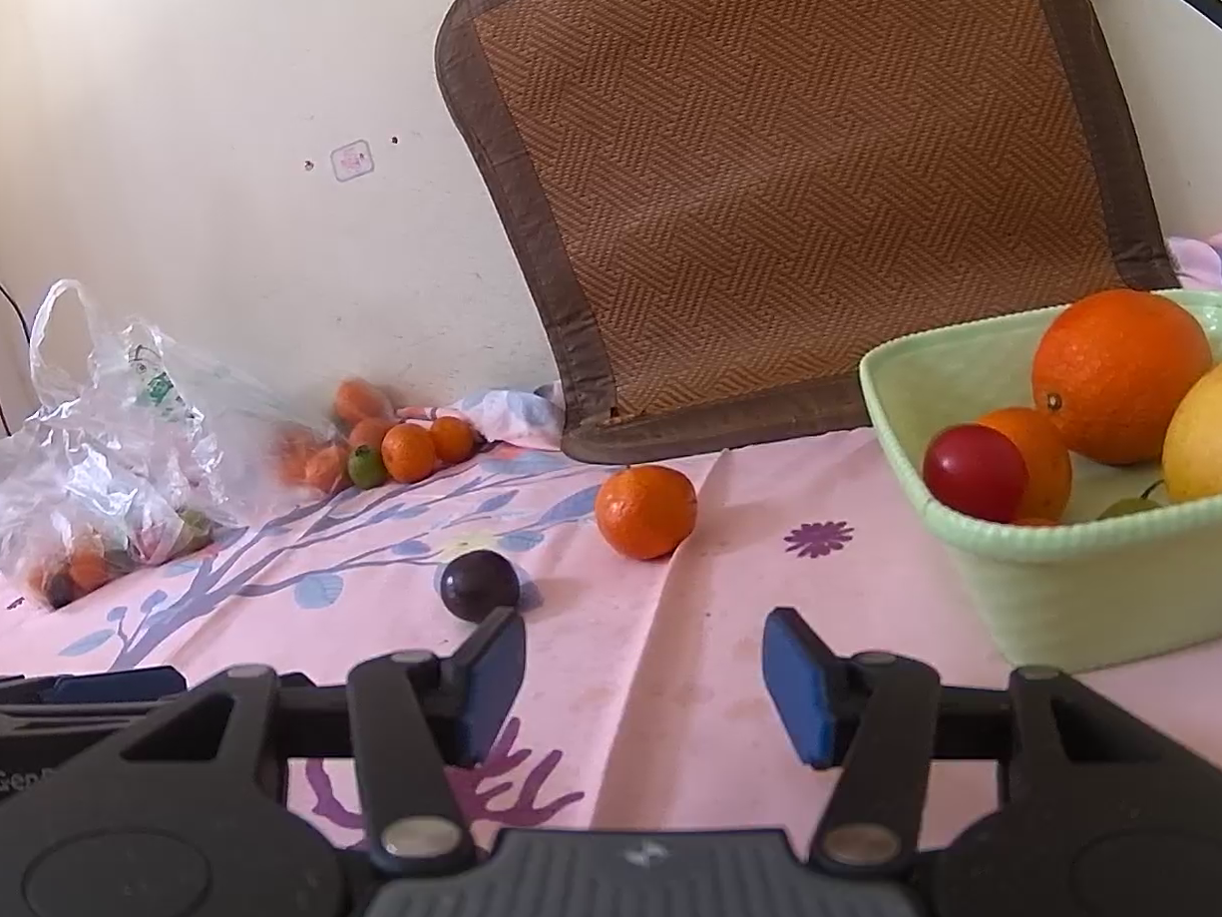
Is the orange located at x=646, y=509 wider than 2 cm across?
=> Yes.
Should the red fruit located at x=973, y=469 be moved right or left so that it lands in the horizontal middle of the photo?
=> Left.
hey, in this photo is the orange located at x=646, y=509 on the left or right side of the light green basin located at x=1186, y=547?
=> Left.
